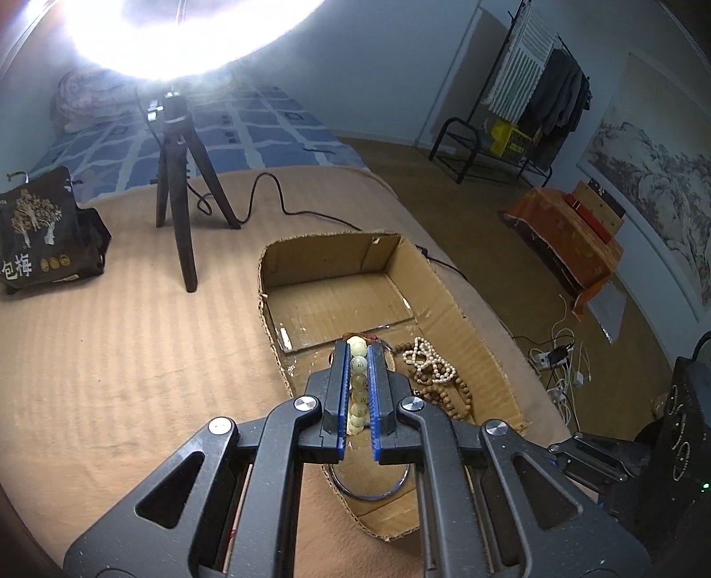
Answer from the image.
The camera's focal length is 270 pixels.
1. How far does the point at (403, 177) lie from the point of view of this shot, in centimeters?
Somewhere near 144.1 cm.
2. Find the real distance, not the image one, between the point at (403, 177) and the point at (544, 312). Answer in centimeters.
About 101.4 cm, straight-line.
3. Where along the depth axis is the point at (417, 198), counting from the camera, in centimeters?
It's roughly 130.9 cm from the lens.
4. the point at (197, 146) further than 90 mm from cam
Yes.
